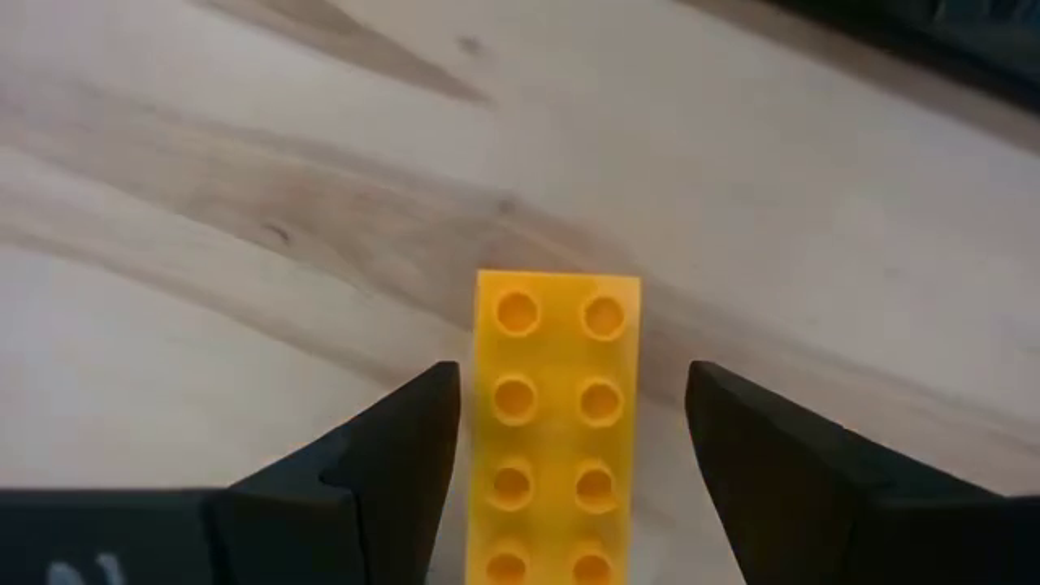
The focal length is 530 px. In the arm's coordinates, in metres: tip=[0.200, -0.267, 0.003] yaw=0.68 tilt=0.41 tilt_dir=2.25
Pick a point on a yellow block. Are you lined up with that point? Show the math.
Yellow block: pixel (558, 426)
Where the gripper would land: (577, 386)
Offset right in the picture ≈ -0.004 m
Offset up in the picture ≈ -0.007 m
Picture right, in the arm's axes = (cos(yaw), sin(yaw)) = (cos(0.68), sin(0.68)) = (0.778, 0.629)
Picture up, in the arm's axes = (-sin(yaw), cos(yaw)) = (-0.629, 0.778)
Move = offset right × picture right + offset up × picture up = -0.004 × (0.778, 0.629) + (-0.007) × (-0.629, 0.778) = (0.001, -0.008) m
Goal = tip + move = (0.200, -0.267) + (0.001, -0.008) = (0.201, -0.275) m
Distance to move = √(0.001² + (-0.008)²) = 0.008 m
Lined up (within 0.02 m)? 0.008 < 0.02, so yes
